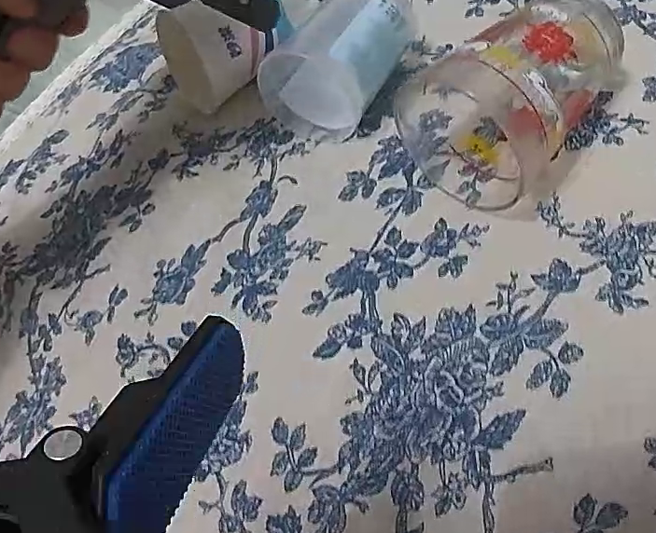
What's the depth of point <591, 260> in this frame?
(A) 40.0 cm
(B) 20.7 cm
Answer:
(B)
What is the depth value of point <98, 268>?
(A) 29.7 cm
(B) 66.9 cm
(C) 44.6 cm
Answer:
(A)
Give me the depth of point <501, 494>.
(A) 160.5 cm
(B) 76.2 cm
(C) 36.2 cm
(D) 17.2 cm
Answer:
(D)
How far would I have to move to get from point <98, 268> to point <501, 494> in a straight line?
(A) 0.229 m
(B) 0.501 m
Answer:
(A)
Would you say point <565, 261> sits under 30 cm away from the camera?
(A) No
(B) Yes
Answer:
(B)
